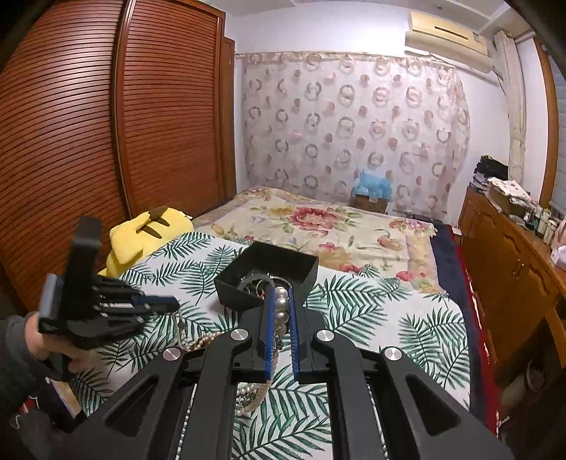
more remote of the palm-print cloth at pixel (354, 311) and point (452, 297)	Point (452, 297).
more remote of point (117, 169) and point (191, 375)	Point (117, 169).
more remote of point (194, 151) and point (327, 417)	Point (194, 151).
